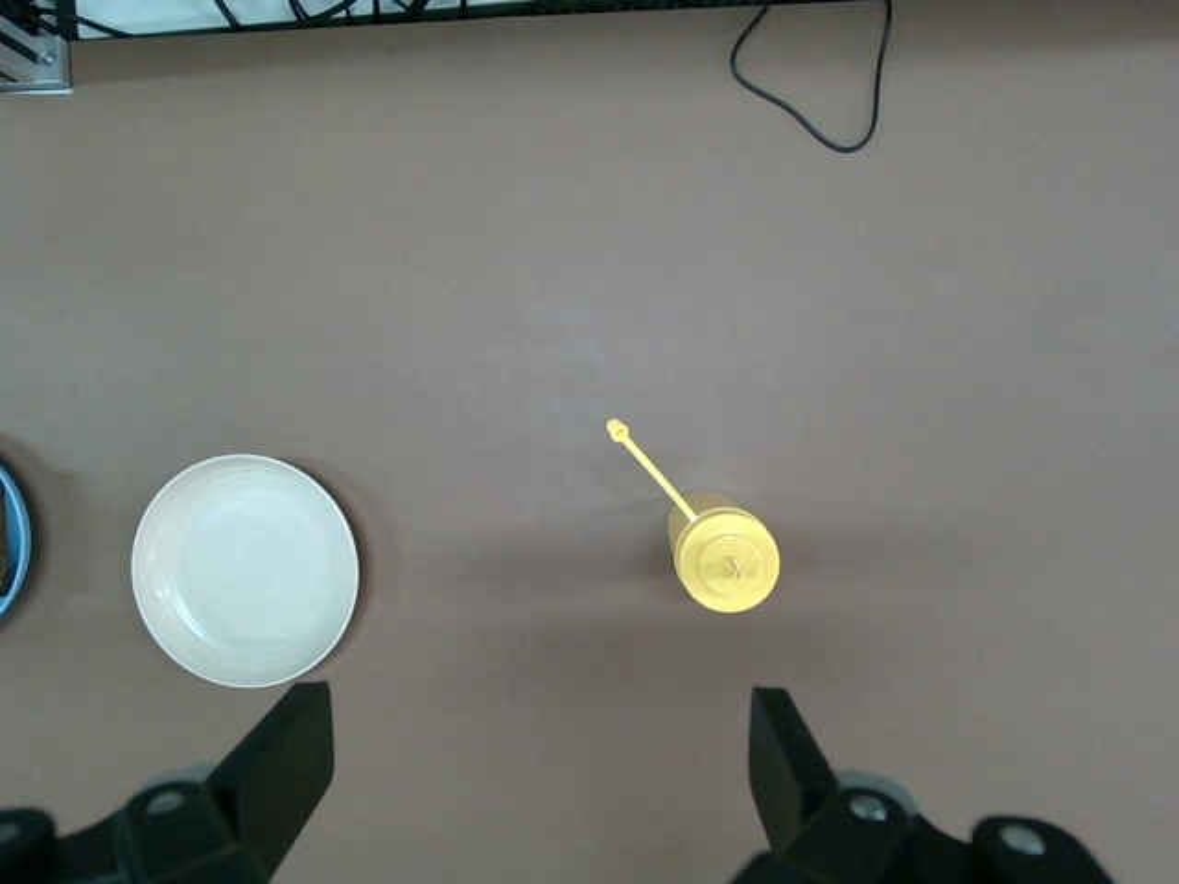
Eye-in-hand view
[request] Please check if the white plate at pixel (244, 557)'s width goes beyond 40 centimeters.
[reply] No.
